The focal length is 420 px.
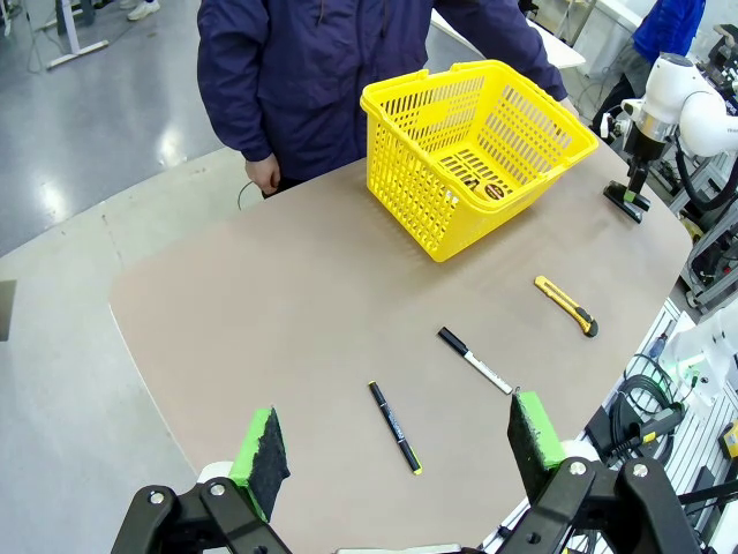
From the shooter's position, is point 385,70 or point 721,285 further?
point 721,285

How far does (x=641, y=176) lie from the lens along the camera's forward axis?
0.721 meters

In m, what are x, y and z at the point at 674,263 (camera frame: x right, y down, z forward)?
(0.710, -0.081, 0.816)

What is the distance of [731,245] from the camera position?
4.801 feet

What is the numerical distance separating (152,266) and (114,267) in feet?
3.918

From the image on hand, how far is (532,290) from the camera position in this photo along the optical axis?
0.676 metres

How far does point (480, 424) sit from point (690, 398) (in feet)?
2.248

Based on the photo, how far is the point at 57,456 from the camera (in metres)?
1.104

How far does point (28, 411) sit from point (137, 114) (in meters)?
1.611

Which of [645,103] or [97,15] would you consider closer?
[645,103]

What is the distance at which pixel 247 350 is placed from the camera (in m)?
0.529

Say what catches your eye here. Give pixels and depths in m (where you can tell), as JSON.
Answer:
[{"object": "basket", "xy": [474, 144], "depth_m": 0.809}, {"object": "small round tape measure", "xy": [495, 191]}]

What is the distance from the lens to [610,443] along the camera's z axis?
0.723 meters

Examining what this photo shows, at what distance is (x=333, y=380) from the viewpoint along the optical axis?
535mm

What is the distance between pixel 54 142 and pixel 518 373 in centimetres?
245.6

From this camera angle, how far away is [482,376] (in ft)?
1.907

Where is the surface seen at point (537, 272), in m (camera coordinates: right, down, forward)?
(0.285, -0.044, 0.697)

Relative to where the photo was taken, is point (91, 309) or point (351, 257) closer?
point (351, 257)
